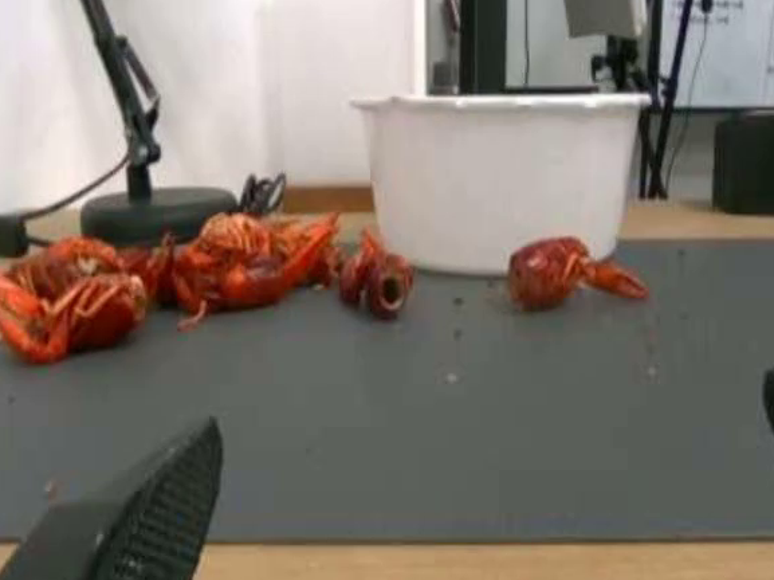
Please tell me how long the white bowl at (476, 175) is. No need to be exact.
Answer: 7in.
Looking at this photo, what's the depth of the white bowl at (476, 175)? No need to be exact.
Answer: 17in.
